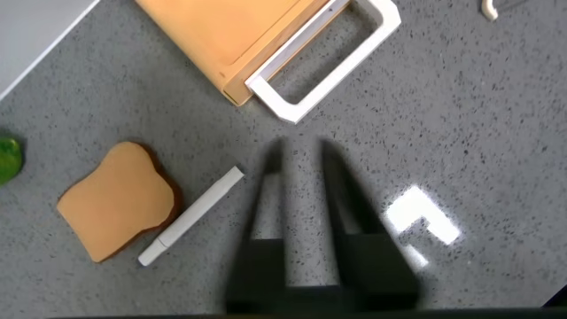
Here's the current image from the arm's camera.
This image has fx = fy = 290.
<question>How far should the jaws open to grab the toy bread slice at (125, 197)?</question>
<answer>11 cm</answer>
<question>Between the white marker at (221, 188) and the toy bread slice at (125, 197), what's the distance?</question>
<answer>10 cm</answer>
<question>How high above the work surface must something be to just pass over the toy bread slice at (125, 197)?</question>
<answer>2 cm</answer>
